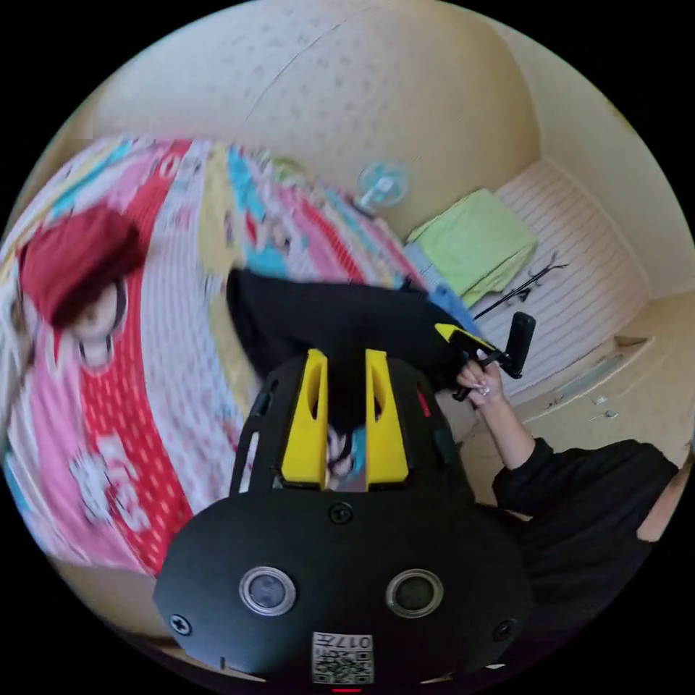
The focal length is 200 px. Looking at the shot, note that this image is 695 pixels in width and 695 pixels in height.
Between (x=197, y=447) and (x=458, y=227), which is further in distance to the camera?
(x=458, y=227)

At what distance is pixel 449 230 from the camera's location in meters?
1.60

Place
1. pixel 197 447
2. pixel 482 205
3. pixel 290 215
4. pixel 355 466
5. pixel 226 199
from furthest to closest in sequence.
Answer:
pixel 482 205, pixel 290 215, pixel 226 199, pixel 355 466, pixel 197 447

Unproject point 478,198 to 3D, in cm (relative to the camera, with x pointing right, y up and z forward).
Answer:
(119.6, 148.8, 135.4)

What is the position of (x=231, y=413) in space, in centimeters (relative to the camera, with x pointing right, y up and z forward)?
(-14.9, -7.1, 22.3)

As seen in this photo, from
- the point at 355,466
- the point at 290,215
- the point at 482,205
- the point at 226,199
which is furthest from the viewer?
the point at 482,205

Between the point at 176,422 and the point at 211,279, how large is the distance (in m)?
0.25

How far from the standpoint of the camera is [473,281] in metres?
1.64

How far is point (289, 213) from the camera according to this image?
0.60m

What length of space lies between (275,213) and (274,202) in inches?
3.92

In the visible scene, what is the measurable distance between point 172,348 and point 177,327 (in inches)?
1.36

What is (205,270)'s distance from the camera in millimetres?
294

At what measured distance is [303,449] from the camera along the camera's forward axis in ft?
0.22

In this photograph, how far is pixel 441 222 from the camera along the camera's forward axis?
1618 millimetres

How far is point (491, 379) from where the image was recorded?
12.78 inches

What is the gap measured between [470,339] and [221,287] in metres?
0.43

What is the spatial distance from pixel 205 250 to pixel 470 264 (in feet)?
6.55

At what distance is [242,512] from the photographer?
4.3 centimetres

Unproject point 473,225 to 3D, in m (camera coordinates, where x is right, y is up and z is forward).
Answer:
(1.131, 1.203, 1.460)

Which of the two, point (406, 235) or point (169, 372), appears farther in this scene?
point (406, 235)

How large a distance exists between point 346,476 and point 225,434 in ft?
0.61

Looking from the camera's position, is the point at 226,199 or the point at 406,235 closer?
the point at 226,199

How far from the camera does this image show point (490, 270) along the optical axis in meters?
1.51
